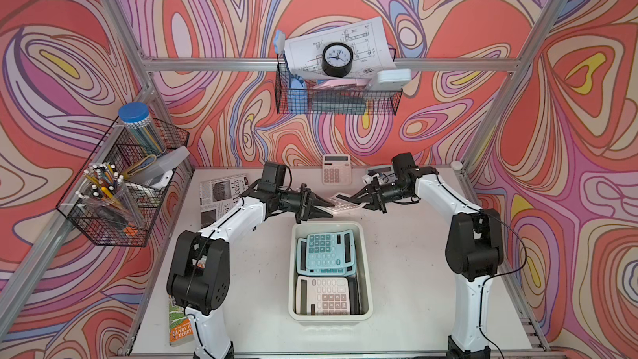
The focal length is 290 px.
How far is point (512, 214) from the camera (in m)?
0.977
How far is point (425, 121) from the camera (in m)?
1.107
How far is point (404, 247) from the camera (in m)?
0.994
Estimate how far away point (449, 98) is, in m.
1.029
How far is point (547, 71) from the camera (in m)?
0.828
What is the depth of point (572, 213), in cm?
74.4
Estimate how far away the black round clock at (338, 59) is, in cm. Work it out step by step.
Edges: (322, 59), (353, 59)
Actual span: about 8.6 cm
Apparent span = 353 - 322 = 31 px
Depth = focal length * actual span / apparent span = 290 * 8.6 / 31 = 80.5 cm
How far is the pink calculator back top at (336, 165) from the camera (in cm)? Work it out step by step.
Edges: (321, 165), (351, 165)
Actual span: about 12.4 cm
Apparent span = 351 - 321 = 30 px
Depth = focal length * actual span / apparent span = 290 * 12.4 / 30 = 119.9 cm
